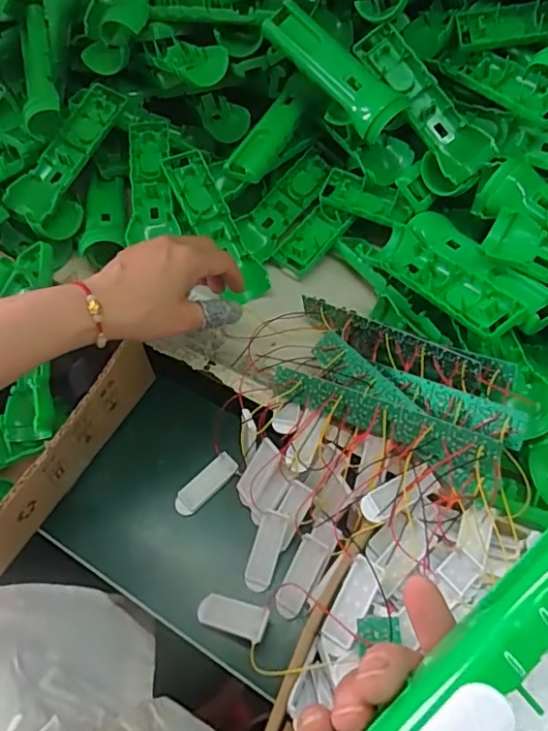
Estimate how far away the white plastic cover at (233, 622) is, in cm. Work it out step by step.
Edge pixels: (199, 603), (265, 629)
Real size ~ 5.1 cm
Apparent size = sqrt((265 - 199)**2 + (629 - 603)**2) = 71 px
Focal length ~ 560 px
Depth = focal length * real size / apparent size = 560 * 5.1 / 71 = 40.2 cm
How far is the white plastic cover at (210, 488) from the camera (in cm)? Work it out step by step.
Edge pixels: (176, 512), (233, 458)
Real size ~ 6.6 cm
Apparent size = sqrt((233 - 176)**2 + (512 - 458)**2) = 79 px
Depth = focal length * real size / apparent size = 560 * 6.6 / 79 = 46.8 cm
